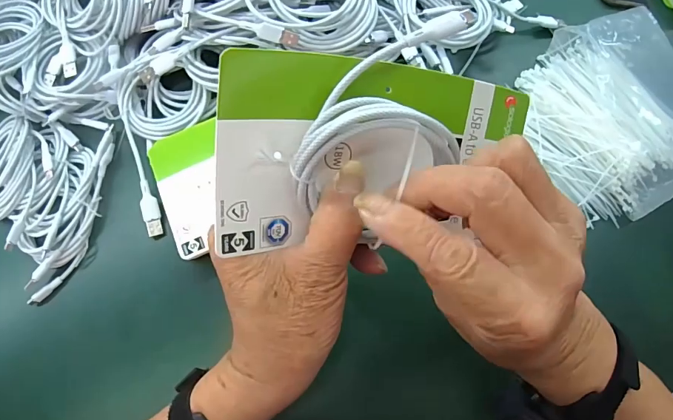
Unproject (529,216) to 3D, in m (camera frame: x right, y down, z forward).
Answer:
(0.077, 0.000, 0.172)

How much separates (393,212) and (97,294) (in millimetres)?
277

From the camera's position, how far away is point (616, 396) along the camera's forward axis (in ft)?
0.762

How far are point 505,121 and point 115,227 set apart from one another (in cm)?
31.1

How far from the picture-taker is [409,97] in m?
0.232

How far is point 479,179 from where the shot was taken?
0.575 feet

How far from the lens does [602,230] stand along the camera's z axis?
34.4 cm

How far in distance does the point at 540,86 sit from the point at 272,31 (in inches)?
9.00

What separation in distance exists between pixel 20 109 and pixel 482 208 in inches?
15.56

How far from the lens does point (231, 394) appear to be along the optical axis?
229 mm

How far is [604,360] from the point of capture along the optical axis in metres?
0.232

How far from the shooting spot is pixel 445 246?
18.0cm

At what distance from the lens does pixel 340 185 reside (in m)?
0.225

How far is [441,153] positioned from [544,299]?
78mm

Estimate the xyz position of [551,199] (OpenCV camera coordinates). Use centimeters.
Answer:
(9.2, -0.8, 18.2)

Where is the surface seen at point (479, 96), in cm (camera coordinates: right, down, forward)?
(8.0, -6.6, 24.5)

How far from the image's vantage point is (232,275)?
0.225 metres
